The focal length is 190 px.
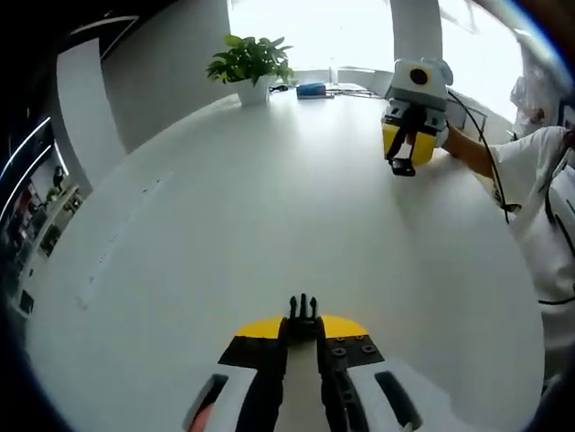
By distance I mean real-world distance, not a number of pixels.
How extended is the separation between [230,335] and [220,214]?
0.467 ft

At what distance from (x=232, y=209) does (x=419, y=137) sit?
24.5 cm

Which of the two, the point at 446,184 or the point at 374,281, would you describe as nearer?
the point at 374,281

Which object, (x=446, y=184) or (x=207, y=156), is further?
(x=207, y=156)

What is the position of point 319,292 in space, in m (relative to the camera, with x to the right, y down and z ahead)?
(0.024, 0.059, 0.140)

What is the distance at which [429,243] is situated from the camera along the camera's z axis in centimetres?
15.3

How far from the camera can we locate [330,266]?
0.15 metres

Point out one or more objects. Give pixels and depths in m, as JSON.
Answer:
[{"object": "table", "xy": [224, 208], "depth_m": 0.233}]

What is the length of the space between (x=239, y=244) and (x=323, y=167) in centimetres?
16.3

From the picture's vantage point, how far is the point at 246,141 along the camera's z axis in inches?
15.71

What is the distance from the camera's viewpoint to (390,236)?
6.61 inches

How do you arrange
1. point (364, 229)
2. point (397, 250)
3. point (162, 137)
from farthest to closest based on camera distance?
point (162, 137) > point (364, 229) > point (397, 250)

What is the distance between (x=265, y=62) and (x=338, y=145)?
2.011 feet

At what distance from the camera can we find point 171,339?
0.391 ft

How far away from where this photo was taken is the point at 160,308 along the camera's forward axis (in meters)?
0.14

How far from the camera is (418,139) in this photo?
0.18 meters

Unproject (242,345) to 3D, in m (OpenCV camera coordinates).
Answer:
(-0.021, 0.058, 0.072)

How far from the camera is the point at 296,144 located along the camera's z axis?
0.35 meters
